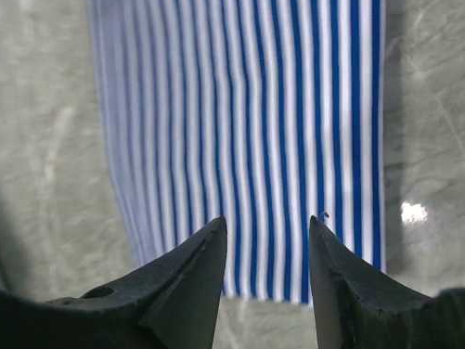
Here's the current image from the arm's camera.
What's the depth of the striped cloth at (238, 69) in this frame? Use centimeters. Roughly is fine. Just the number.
23
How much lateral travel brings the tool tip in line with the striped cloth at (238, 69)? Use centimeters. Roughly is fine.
left: 2
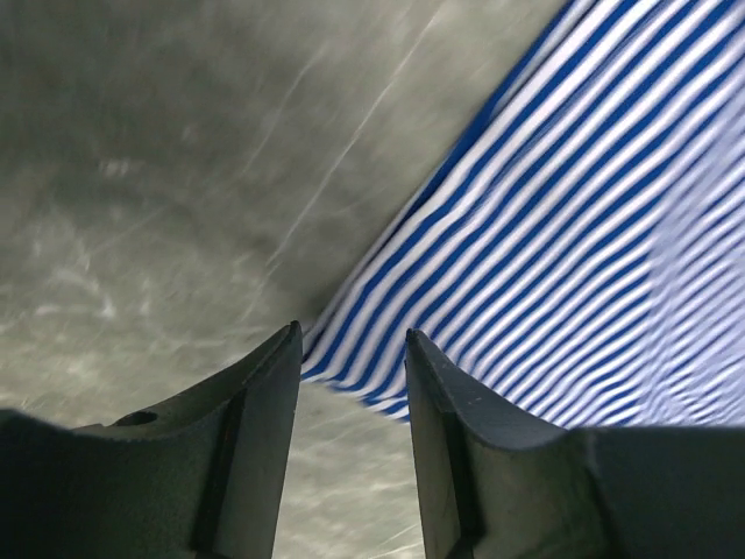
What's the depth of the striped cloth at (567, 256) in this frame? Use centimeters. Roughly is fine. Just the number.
18
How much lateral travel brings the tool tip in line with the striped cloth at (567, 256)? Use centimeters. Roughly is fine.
right: 8
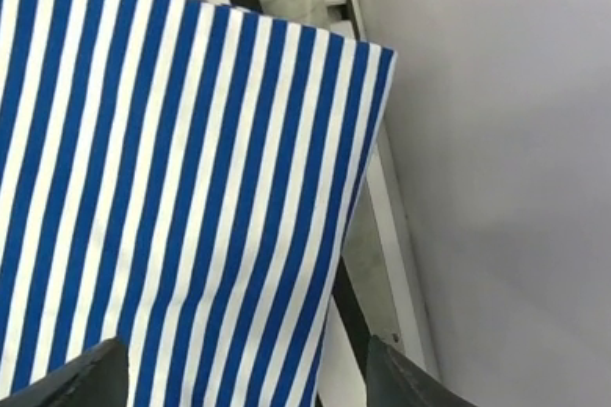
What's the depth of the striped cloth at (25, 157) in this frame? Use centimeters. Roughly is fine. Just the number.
21
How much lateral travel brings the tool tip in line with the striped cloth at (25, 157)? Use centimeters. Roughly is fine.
left: 8
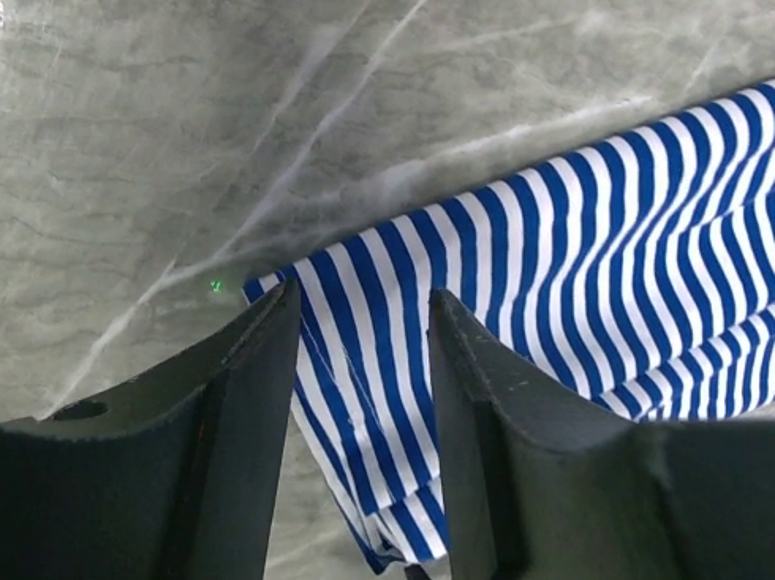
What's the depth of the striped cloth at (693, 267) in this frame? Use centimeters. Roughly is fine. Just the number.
21
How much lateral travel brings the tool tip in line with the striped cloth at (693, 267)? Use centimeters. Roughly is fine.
right: 11
